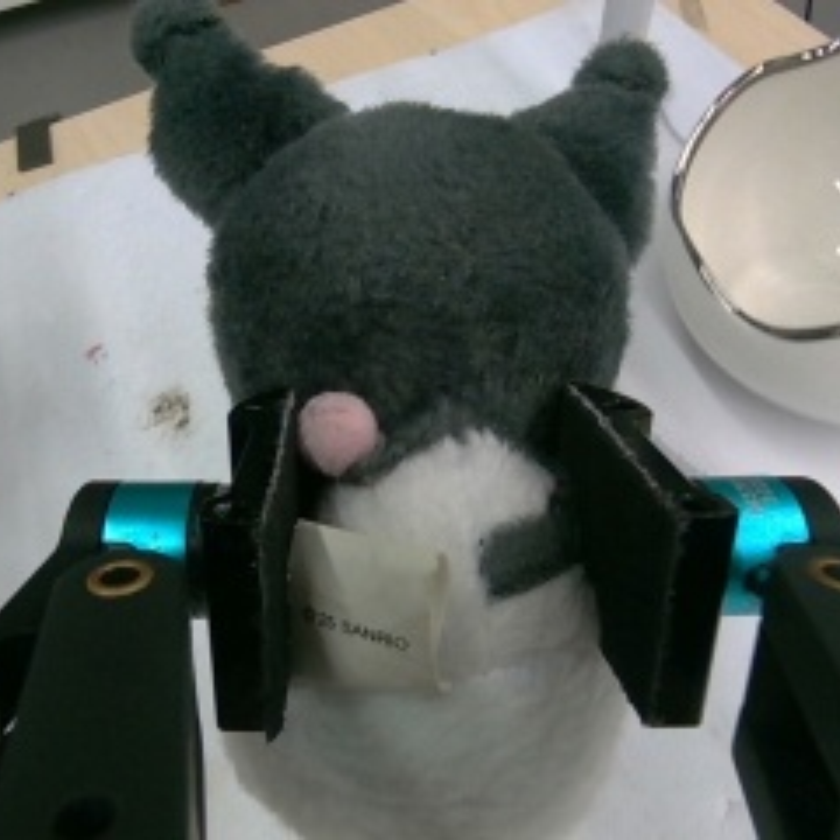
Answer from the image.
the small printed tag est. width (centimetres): 1.7
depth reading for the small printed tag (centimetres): 8.3
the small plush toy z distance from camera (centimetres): 9.6
